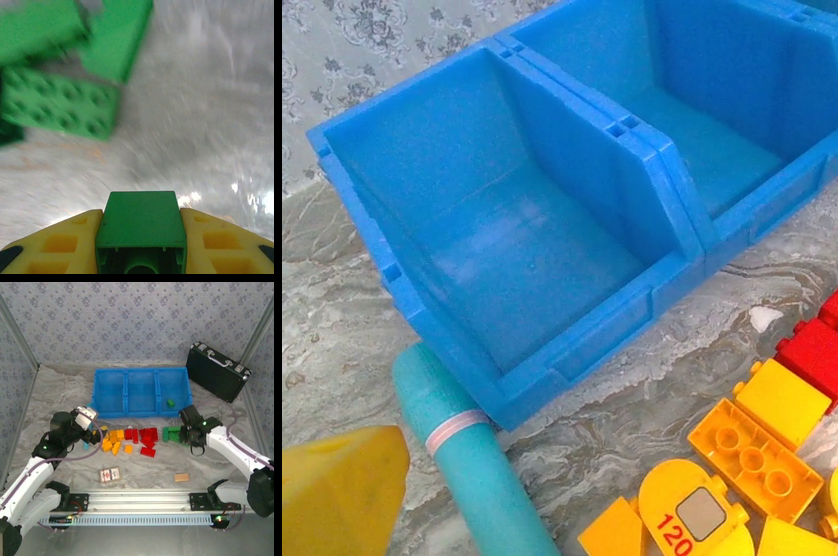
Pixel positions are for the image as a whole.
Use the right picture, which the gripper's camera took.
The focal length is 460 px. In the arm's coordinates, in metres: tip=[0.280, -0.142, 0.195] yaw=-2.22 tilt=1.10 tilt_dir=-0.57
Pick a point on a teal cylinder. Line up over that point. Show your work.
Teal cylinder: at (464, 466)
Spot straight below the gripper: (683, 544)
Error right in the image ≈ -0.113 m
Error up in the image ≈ 0.038 m
Image right, in the arm's axes = (cos(yaw), sin(yaw)) = (cos(-2.22), sin(-2.22)) = (-0.605, -0.797)
Image up, in the arm's axes = (-sin(yaw), cos(yaw)) = (0.797, -0.605)
Move = error right × image right + error up × image up = -0.113 × (-0.605, -0.797) + 0.038 × (0.797, -0.605) = (0.099, 0.067) m
Goal = tip + move = (0.280, -0.142) + (0.099, 0.067) = (0.379, -0.075) m
Distance to move = √(0.099² + 0.067²) = 0.120 m
Lined up before the move (within 0.02 m)? 0.120 ≥ 0.02, so no
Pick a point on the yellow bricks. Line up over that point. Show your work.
Yellow bricks: at (754, 453)
Spot straight below the gripper: (683, 544)
Error right in the image ≈ 0.040 m
Error up in the image ≈ 0.044 m
Image right, in the arm's axes = (cos(yaw), sin(yaw)) = (cos(-2.22), sin(-2.22)) = (-0.605, -0.797)
Image up, in the arm's axes = (-sin(yaw), cos(yaw)) = (0.797, -0.605)
Move = error right × image right + error up × image up = 0.040 × (-0.605, -0.797) + 0.044 × (0.797, -0.605) = (0.011, -0.059) m
Goal = tip + move = (0.280, -0.142) + (0.011, -0.059) = (0.291, -0.201) m
Distance to move = √(0.011² + (-0.059)²) = 0.060 m
Lined up before the move (within 0.02 m)? 0.060 ≥ 0.02, so no
